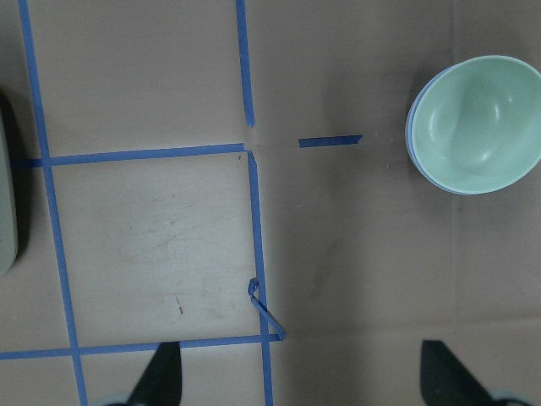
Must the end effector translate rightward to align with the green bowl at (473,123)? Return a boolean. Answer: True
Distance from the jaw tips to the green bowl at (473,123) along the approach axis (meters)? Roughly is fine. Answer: 0.29 meters from the fingertips.
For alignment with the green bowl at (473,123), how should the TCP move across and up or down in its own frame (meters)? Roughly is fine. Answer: It's 0.21 meters to the right and 0.12 meters up in the gripper's frame.
